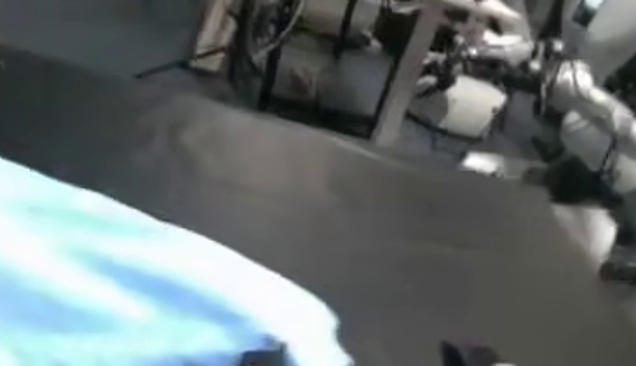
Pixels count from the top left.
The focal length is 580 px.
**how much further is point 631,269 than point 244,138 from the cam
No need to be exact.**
About 5ft.

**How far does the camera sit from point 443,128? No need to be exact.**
The depth is 9ft.

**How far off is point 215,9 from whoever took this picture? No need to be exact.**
It's 8ft away.

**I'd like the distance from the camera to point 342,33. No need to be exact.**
Estimated at 11ft.

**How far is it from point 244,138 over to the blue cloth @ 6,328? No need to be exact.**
Roughly 1ft.

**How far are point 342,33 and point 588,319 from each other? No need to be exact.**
Around 10ft.

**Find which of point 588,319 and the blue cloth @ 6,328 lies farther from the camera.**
Probably point 588,319.

